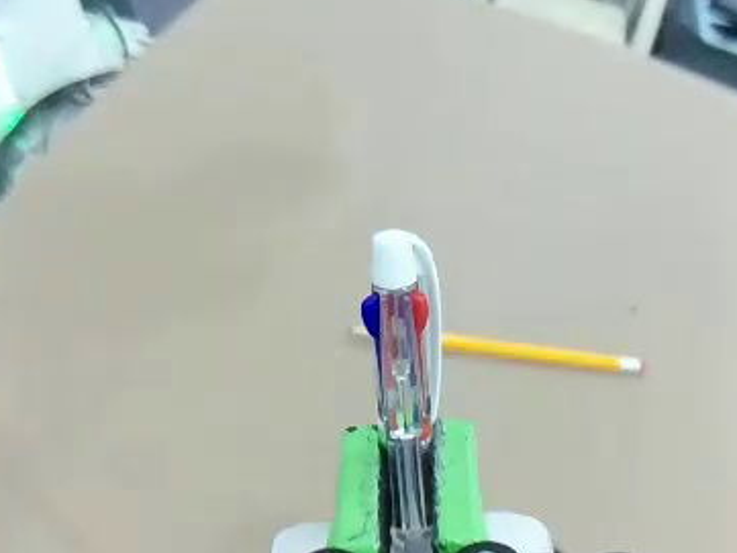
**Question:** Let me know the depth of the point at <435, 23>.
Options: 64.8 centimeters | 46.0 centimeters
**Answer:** 64.8 centimeters

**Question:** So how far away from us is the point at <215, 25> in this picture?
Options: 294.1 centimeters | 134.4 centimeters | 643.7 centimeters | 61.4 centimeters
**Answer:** 61.4 centimeters

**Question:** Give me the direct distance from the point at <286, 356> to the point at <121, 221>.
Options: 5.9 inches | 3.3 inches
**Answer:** 5.9 inches

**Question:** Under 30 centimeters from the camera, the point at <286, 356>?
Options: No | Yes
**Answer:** No

